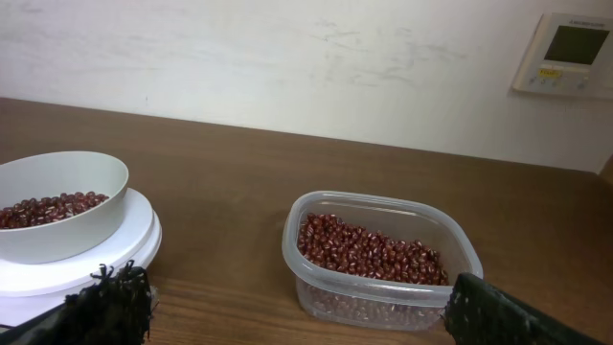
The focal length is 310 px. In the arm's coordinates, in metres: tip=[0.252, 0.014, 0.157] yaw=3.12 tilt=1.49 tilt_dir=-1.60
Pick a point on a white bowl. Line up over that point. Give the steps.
White bowl: at (52, 173)
Where the gripper would land: below the picture
Gap right in the picture ≈ -0.243 m
Gap up in the picture ≈ 0.199 m
Picture right, in the arm's axes = (cos(yaw), sin(yaw)) = (cos(3.12), sin(3.12)) = (-1.000, 0.022)
Picture up, in the arm's axes = (-sin(yaw), cos(yaw)) = (-0.022, -1.000)
Move = gap right * picture right + gap up * picture up = -0.243 * (-1.000, 0.022) + 0.199 * (-0.022, -1.000) = (0.239, -0.204) m
New position = tip + move = (0.252, 0.014) + (0.239, -0.204) = (0.491, -0.190) m
Length of the move = sqrt(0.239^2 + (-0.204)^2) = 0.314 m
Lined up to begin with (within 0.02 m)? 0.314 >= 0.02, so no
